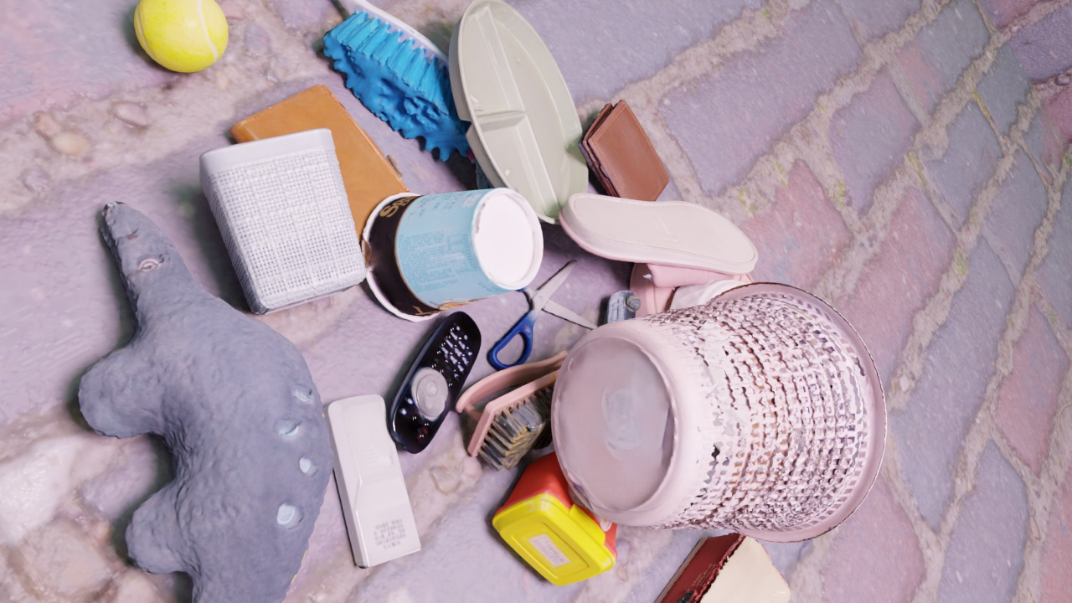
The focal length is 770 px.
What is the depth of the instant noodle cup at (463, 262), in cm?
62.3
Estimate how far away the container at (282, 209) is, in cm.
55.8
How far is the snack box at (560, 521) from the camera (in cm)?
64.3
